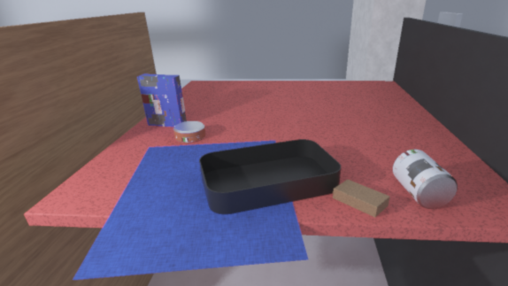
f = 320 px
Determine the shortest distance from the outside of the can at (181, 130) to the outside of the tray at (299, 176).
180 mm

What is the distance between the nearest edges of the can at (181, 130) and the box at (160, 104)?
49 mm

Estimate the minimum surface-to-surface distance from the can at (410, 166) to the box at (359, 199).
41 mm

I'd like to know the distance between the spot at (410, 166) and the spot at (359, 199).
122 mm

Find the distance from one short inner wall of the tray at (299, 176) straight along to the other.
267 mm

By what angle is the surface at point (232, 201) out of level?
90°

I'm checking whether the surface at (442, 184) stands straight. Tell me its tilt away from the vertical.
0°

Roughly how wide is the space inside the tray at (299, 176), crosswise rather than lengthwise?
173 mm

